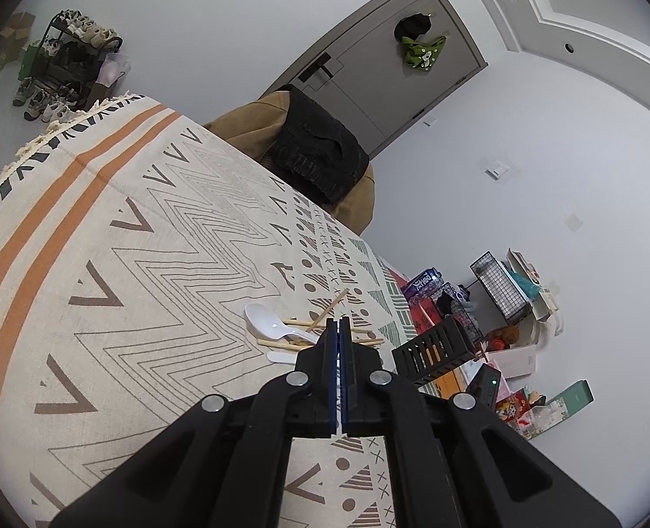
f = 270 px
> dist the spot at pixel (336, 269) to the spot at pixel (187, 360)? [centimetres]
33.4 cm.
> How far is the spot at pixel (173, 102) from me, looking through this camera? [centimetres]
124.9 cm.
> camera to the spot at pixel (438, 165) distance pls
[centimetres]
138.3 cm.
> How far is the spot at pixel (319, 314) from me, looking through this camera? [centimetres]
35.2 cm.
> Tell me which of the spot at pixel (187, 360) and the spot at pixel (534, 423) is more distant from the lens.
The spot at pixel (534, 423).
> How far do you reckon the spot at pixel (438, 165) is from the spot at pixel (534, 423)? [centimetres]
136.8 cm.
